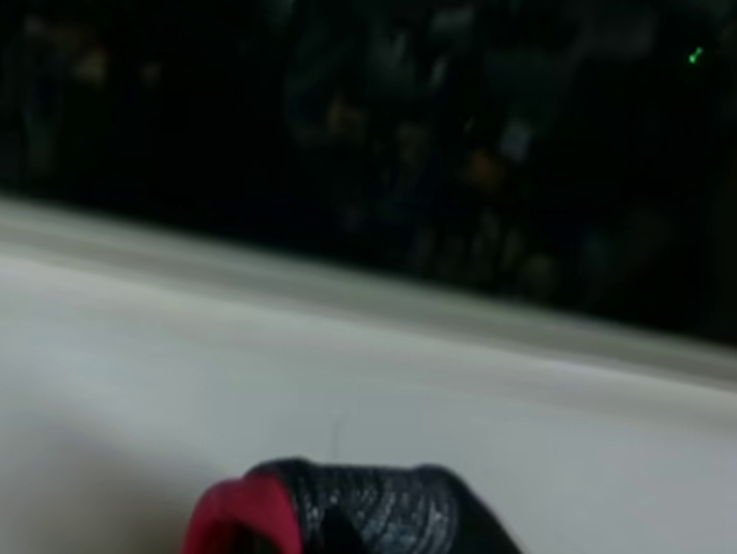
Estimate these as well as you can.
Which of the pinched waistband seen at (323,538) and the surface at (131,477) is the camera farther from? Answer in a sentence.
I'd go with the surface at (131,477).
I'd like the distance from the camera to the surface at (564,334). A rough figure will do. Tell me briefly.
Maybe 39 centimetres.
Depth estimate for the surface at (141,477), please. A rough figure will do. Tell me briefly.
Close to 31 centimetres.
Say the depth of the surface at (131,252). A rough figure will do. Tell me briefly.
30 centimetres.
More than 70 centimetres between the camera and the surface at (160,319)?
no
Can you tell how far the surface at (580,528) is from the camera? A rough figure will do. Tell me briefly.
Roughly 42 centimetres from the viewpoint.
What's the camera's distance to the surface at (556,426)? A rough figure will do. Answer in a sentence.
That's 38 centimetres.
Straight-line distance, the surface at (556,426) to the pinched waistband seen at (323,538)? A rough figure will do. Answer in a sentence.
My estimate is 32 centimetres.
